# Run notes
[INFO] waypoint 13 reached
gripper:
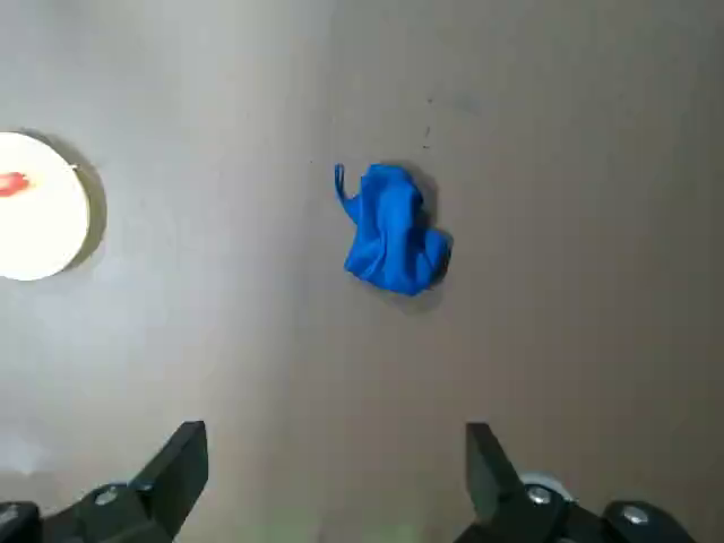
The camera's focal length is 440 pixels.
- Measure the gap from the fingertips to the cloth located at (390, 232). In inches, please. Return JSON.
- {"estimate_in": 15.0}
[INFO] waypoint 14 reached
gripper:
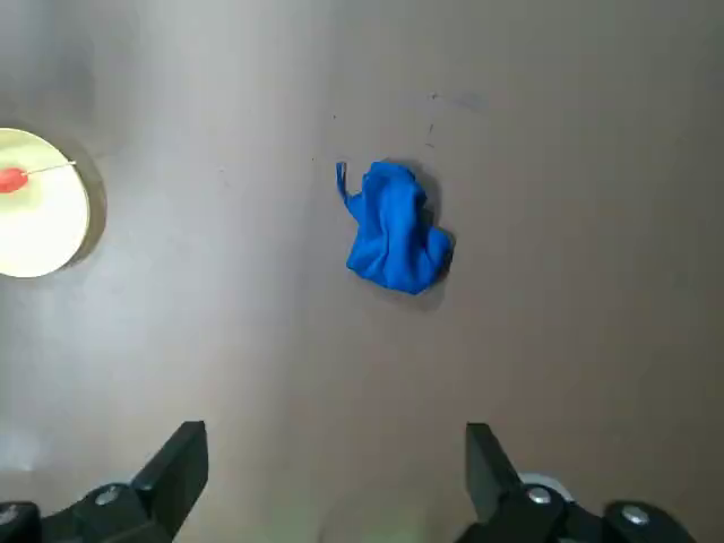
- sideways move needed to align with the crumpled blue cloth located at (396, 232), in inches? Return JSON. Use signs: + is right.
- {"right_in": 1.8}
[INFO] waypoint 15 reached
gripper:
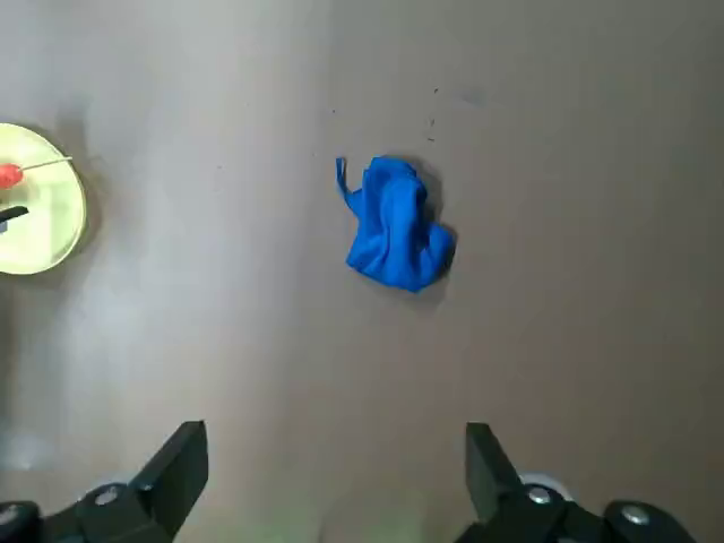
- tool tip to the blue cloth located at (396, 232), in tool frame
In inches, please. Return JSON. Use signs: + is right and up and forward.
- {"right_in": 1.8, "up_in": 2.4, "forward_in": 14.2}
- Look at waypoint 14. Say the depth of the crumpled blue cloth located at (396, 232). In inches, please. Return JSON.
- {"estimate_in": 20.1}
